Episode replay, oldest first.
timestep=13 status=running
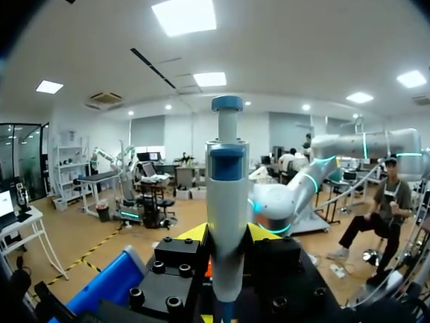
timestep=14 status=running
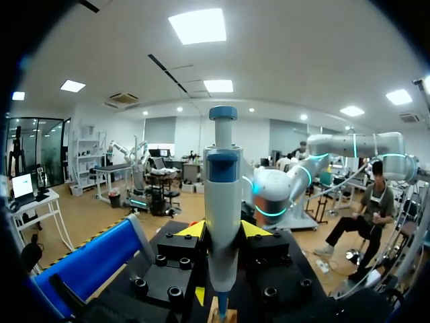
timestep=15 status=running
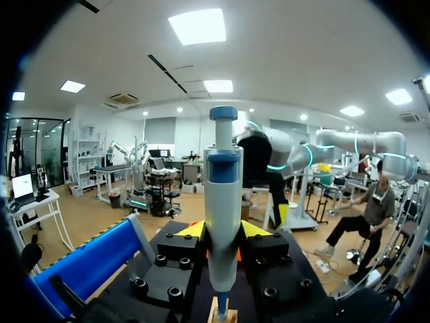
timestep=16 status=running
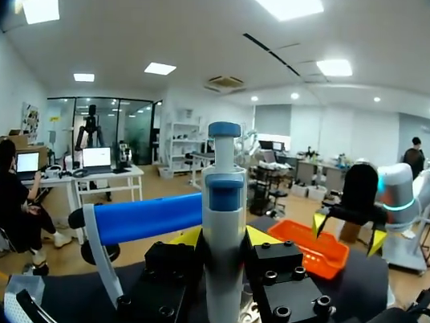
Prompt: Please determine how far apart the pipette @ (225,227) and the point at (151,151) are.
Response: 6.17 meters

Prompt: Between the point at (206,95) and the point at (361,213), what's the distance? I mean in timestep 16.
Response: 5.48 meters

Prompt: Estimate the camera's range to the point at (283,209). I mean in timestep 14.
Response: 0.37 meters

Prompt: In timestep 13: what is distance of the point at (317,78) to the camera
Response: 2.29 meters

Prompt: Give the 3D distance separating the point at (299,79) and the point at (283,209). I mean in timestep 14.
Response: 2.75 meters

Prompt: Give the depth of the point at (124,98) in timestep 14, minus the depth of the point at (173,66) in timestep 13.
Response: 0.60 meters

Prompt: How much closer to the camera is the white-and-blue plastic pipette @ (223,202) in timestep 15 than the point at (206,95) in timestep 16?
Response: 5.11 meters

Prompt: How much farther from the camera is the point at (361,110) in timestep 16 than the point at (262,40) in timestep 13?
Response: 1.80 meters

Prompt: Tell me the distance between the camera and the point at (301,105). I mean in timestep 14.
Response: 3.32 meters

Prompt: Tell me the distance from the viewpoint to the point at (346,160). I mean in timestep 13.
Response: 4.10 meters

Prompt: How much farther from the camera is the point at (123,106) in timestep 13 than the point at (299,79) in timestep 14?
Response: 1.72 meters

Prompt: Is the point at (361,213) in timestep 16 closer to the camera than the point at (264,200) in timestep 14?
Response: yes

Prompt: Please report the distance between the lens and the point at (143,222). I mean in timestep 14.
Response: 1.94 meters

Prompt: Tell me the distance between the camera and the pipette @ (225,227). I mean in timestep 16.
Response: 0.08 meters

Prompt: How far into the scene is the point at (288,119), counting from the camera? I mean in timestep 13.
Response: 5.10 meters

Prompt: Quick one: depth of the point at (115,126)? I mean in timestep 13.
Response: 4.98 meters

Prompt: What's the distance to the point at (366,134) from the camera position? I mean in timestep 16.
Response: 3.27 meters

